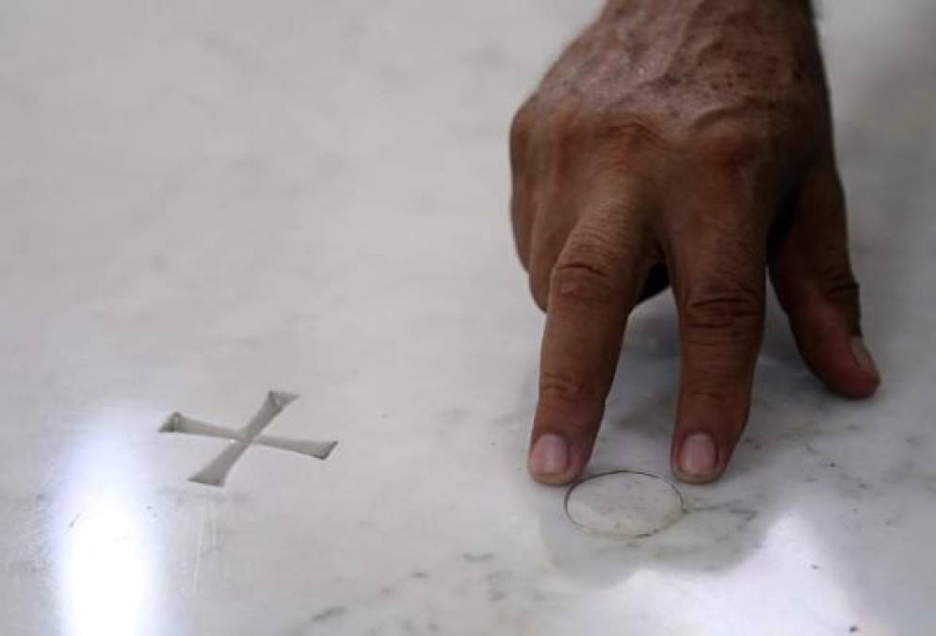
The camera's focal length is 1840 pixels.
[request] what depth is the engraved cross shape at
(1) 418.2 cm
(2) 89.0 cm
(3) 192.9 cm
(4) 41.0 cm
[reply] 4
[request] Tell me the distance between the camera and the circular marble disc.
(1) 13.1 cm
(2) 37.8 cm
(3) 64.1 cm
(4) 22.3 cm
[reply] 2
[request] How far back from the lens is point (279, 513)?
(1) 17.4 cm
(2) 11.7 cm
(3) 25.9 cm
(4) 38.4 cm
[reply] 4
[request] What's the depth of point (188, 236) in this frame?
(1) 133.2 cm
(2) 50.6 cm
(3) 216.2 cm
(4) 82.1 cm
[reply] 2
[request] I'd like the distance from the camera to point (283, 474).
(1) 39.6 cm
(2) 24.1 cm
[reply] 1
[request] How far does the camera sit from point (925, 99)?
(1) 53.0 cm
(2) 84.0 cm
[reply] 1
